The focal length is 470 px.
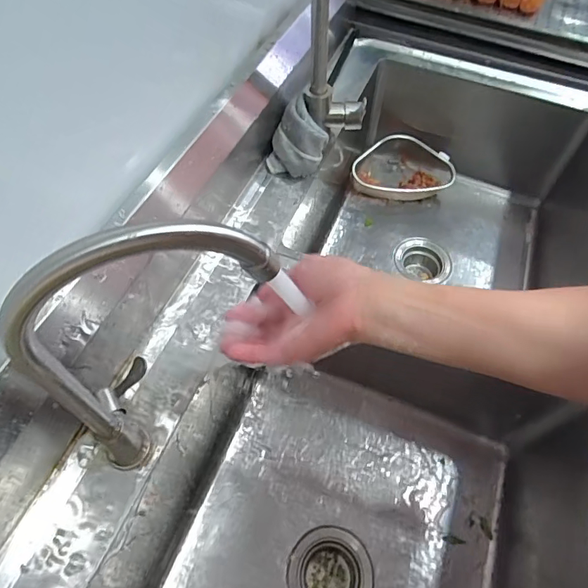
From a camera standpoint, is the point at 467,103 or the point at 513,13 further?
the point at 467,103

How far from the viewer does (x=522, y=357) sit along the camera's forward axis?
317mm

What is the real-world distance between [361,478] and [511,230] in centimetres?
59.7

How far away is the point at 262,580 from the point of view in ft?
2.14

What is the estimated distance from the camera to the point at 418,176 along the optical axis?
103.1 cm

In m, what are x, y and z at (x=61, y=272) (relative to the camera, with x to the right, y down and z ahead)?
(-0.118, -0.012, 0.243)

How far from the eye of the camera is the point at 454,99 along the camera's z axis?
1090mm

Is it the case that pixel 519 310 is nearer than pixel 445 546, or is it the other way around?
pixel 519 310

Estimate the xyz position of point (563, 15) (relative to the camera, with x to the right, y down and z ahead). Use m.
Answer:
(0.611, -0.631, 0.971)

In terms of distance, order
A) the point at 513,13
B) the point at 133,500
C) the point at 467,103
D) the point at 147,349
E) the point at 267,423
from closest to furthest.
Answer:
the point at 133,500
the point at 147,349
the point at 267,423
the point at 513,13
the point at 467,103

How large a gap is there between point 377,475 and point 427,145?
0.67 metres

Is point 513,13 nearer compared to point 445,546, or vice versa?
point 445,546

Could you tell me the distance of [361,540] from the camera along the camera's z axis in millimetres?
674

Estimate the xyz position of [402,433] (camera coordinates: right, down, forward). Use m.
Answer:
(0.168, 0.211, 0.740)

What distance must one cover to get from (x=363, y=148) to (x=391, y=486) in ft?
2.29

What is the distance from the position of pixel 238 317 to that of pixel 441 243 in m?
0.64

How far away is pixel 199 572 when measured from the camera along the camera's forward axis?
2.139 ft

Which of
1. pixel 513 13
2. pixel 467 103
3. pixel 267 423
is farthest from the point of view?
pixel 467 103

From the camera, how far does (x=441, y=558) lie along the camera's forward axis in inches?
26.06

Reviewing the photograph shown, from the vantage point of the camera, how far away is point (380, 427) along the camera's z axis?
2.440 ft

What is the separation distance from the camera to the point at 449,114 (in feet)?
3.74

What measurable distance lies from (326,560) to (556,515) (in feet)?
1.07

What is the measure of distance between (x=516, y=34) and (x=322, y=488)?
0.89m
